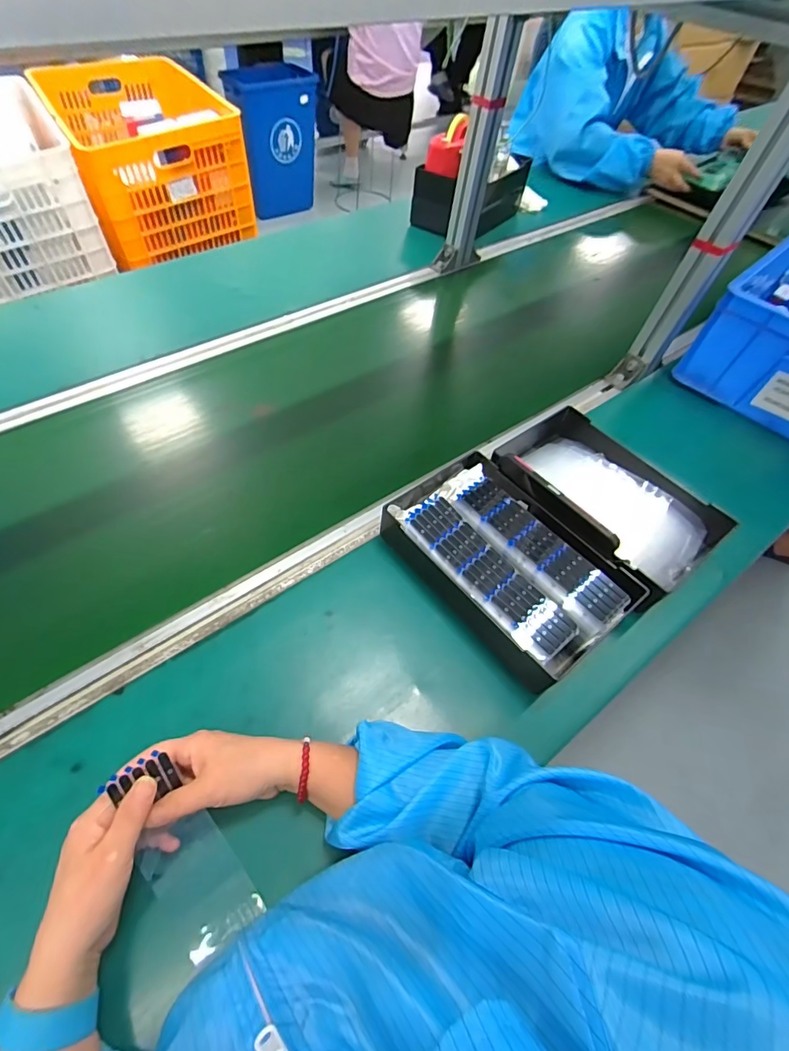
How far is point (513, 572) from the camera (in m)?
0.498
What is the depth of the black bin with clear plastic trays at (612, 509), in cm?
57.7
